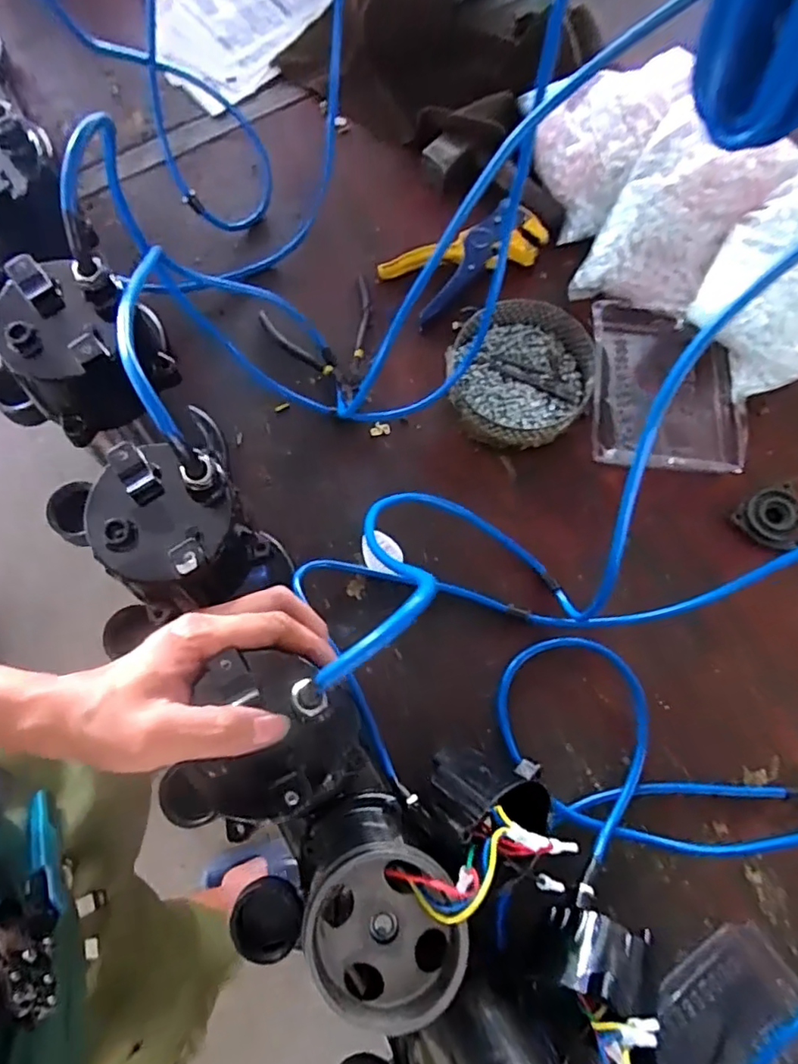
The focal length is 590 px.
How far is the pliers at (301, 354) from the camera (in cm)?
61.0
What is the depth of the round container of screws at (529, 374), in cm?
59.1
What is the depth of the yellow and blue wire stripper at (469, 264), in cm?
62.4
